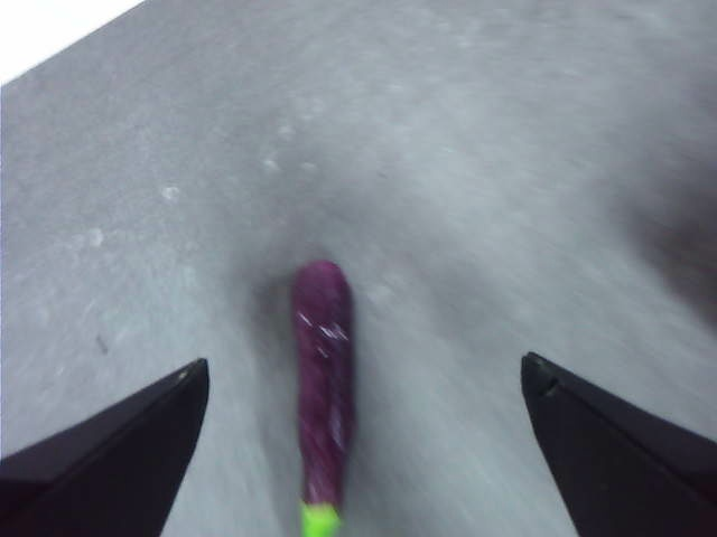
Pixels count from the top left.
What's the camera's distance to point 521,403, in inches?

Point 521,403 sits 12.4in from the camera.

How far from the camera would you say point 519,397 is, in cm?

In this image, the depth of point 519,397 is roughly 31.5cm.

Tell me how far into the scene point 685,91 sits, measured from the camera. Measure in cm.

From the viewpoint of this photo, point 685,91 is 36.5cm away.

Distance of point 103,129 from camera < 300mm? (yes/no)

No.

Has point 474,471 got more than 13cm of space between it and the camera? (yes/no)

Yes.

